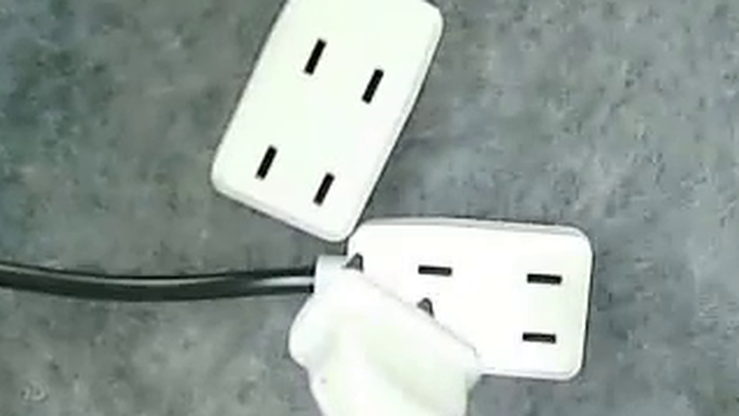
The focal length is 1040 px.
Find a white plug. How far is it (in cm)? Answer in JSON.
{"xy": [328, 98], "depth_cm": 19.7}
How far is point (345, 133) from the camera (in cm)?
19.9
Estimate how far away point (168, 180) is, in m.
0.217
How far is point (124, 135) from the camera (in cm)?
21.4
